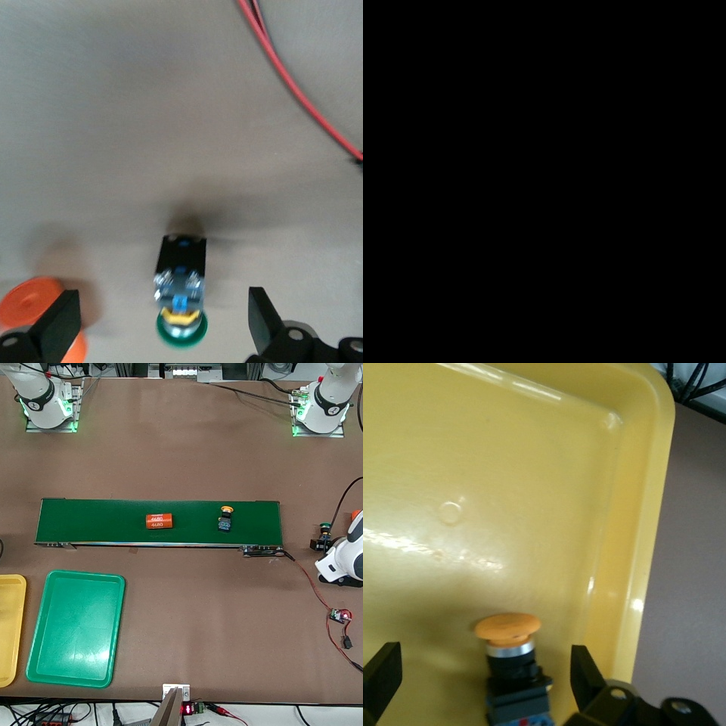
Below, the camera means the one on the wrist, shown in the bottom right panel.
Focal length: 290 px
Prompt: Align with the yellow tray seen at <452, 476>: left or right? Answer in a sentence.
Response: Horizontally, the yellow tray seen at <452, 476> is offset from the gripper to the left.

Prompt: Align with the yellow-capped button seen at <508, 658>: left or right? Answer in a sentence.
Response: Horizontally, the yellow-capped button seen at <508, 658> is offset from the gripper to the right.

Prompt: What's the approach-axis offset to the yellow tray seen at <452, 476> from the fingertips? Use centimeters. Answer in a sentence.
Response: For the fingertips to be even with the yellow tray seen at <452, 476>, the arm must advance 4.6 cm.

